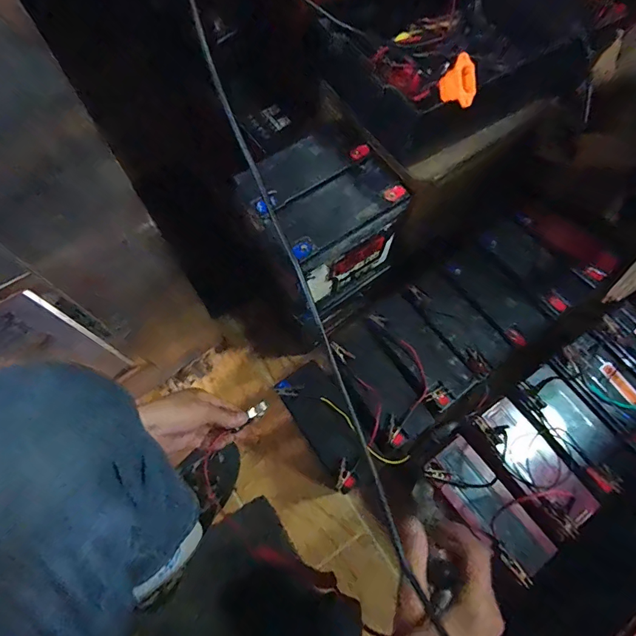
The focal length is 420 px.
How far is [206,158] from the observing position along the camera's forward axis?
0.682 m

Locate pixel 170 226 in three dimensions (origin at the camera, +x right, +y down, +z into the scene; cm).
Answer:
(-25.0, -15.5, 70.5)

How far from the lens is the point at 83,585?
0.273 m

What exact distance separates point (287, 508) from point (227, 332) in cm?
33.5

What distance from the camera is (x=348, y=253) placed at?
546 millimetres

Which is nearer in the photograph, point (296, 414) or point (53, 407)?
point (53, 407)

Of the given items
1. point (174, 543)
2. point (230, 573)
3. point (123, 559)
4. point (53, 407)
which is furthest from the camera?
point (230, 573)

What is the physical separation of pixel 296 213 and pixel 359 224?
77 mm

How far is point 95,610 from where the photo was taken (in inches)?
11.40

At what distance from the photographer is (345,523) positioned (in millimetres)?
687

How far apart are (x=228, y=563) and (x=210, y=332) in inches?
15.53

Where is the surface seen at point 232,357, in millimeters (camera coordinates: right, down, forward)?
(-164, 75, 802)

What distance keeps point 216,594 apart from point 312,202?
630 mm

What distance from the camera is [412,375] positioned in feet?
2.003

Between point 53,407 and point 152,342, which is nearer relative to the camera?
point 53,407

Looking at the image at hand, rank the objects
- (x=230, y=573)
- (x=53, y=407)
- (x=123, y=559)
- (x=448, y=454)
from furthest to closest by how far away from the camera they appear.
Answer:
(x=230, y=573) → (x=448, y=454) → (x=123, y=559) → (x=53, y=407)

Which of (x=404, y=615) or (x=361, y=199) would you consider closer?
(x=404, y=615)

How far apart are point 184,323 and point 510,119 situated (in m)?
0.611

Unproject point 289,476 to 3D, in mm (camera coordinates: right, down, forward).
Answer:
(-48, 273, 717)

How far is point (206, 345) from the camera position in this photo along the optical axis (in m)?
0.795

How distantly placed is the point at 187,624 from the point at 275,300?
0.568 meters

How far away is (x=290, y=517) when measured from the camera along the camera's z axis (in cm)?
69.2

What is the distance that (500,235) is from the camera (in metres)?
0.648
